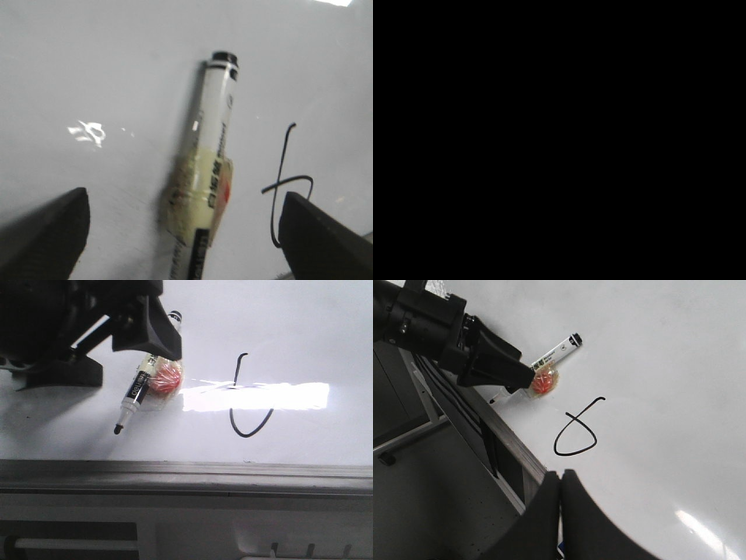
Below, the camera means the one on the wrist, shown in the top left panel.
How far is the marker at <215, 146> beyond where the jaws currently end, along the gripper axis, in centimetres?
Around 2.5 centimetres to go.
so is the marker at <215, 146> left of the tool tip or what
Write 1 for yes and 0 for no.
0
